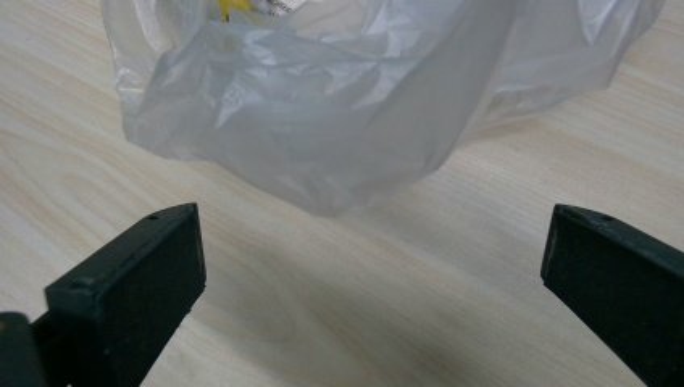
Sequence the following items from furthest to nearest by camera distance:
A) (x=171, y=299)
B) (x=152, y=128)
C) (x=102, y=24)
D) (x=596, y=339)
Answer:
(x=102, y=24)
(x=152, y=128)
(x=596, y=339)
(x=171, y=299)

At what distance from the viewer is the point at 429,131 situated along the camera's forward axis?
0.493 ft

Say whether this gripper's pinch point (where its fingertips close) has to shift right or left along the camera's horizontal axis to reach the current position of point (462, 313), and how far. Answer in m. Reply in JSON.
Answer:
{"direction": "right", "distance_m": 0.035}

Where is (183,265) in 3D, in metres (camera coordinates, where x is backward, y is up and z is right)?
(-0.080, -0.017, -0.036)

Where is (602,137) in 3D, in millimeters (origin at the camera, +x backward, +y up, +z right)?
(-150, 24, 113)

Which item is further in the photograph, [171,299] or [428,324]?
[428,324]

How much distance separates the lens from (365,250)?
137 mm

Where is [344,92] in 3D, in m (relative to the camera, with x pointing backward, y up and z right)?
(-0.152, 0.043, 0.001)

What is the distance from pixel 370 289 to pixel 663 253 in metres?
0.087

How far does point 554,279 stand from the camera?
8.7 centimetres

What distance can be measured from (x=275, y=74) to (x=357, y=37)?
44 mm

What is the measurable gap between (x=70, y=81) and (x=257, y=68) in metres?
0.102

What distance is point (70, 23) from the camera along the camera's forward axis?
0.636 ft

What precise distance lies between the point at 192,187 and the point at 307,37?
89 millimetres

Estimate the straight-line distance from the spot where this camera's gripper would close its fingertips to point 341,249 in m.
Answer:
0.031

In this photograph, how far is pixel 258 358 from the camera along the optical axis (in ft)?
0.410

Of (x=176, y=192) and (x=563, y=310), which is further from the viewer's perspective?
(x=176, y=192)

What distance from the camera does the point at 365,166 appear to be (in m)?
0.141

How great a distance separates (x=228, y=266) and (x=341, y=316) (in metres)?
0.048

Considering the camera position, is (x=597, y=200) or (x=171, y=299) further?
(x=597, y=200)

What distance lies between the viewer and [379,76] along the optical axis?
6.02 inches

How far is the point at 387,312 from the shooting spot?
0.421 ft

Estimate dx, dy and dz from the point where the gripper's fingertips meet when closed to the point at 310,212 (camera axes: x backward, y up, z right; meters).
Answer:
(-0.032, -0.001, -0.021)

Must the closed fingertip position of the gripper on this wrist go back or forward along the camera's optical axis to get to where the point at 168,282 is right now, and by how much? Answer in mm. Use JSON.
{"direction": "back", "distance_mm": 38}

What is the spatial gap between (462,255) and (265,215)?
8.0 centimetres

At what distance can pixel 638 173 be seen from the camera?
14.3 cm

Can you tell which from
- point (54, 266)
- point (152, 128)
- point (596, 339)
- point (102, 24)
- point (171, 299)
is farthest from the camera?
point (102, 24)
